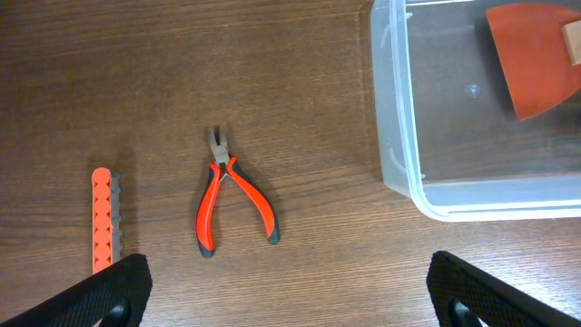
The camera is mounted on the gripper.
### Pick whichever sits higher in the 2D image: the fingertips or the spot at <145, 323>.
the fingertips

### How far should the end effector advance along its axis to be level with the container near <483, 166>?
6.3 in

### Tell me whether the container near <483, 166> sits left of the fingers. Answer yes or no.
no

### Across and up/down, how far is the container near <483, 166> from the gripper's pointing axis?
right: 6.7 in, down: 1.7 in

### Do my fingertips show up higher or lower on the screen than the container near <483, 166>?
lower

